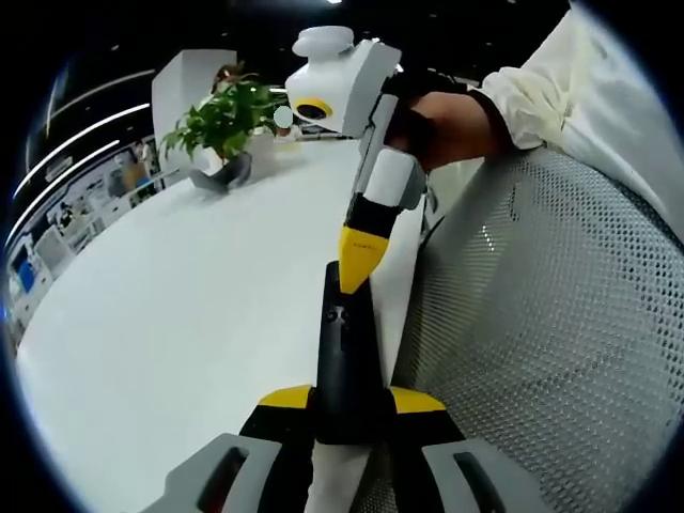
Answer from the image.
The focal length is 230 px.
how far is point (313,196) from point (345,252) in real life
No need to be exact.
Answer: Close to 30 cm.
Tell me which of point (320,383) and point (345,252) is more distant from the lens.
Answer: I'd go with point (345,252).
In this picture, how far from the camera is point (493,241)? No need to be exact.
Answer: 13 cm.
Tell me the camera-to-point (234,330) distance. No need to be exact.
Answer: That's 16 cm.
